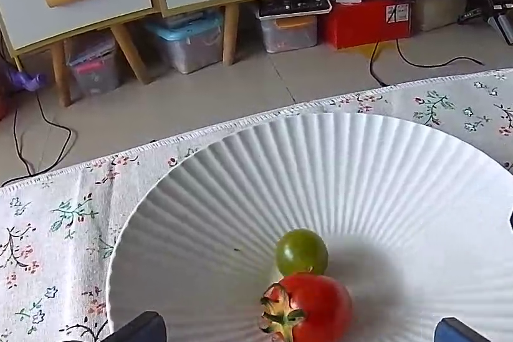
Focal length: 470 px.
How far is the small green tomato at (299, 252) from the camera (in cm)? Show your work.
True span ≈ 2.6 cm
Edge pixels: (275, 253), (327, 251)
Apparent span = √((327 - 275)² + (253 - 251)²) = 52 px
Distance from the camera = focal length × true span / apparent span = 470 × 2.6 / 52 = 23.5 cm
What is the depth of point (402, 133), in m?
0.270
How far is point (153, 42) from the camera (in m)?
1.124
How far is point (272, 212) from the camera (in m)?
0.259
